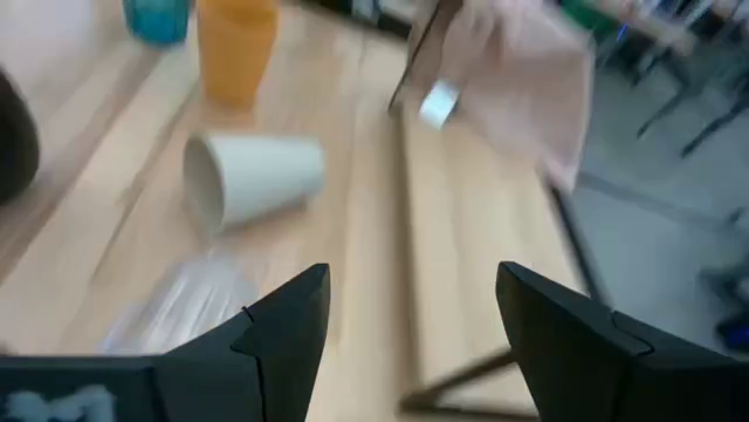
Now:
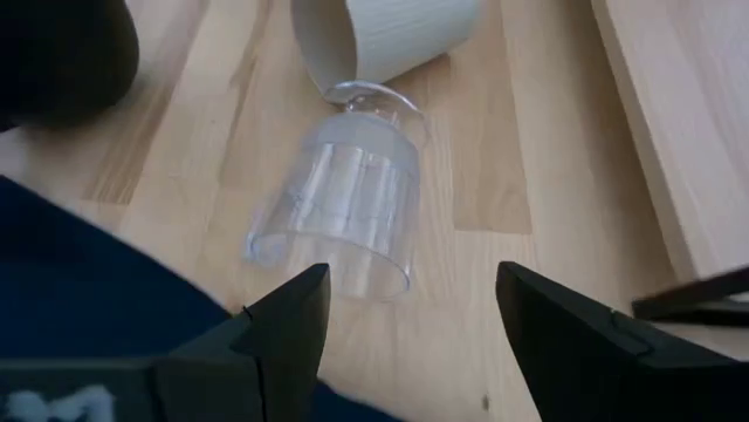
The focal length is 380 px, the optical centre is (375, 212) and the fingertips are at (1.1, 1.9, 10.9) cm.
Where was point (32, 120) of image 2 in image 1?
out of view
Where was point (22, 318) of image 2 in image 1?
out of view
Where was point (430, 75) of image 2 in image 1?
[288, 216]
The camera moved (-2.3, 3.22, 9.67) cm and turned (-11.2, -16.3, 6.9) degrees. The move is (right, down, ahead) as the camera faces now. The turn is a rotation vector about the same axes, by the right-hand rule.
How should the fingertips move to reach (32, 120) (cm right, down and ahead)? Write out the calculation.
In image 1: out of view, so can't triangulate
Depth ~ 20.3 cm
Right of the camera ~ -18.7 cm
Down from the camera ~ -5.0 cm
From the fingertips = (right, down, depth) - fingertips = (-18.7, -5.0, 20.3) - (1.1, 1.9, 10.9) = (-19.8, -6.9, 9.4) cm
If I closed now, would that point be between the fingertips? no
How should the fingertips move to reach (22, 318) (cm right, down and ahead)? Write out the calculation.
In image 1: out of view, so can't triangulate
Depth ~ 16.1 cm
Right of the camera ~ -15.2 cm
Down from the camera ~ 4.5 cm
From the fingertips = (right, down, depth) - fingertips = (-15.2, 4.5, 16.1) - (1.1, 1.9, 10.9) = (-16.3, 2.6, 5.2) cm
If I closed now, would that point be between the fingertips? no
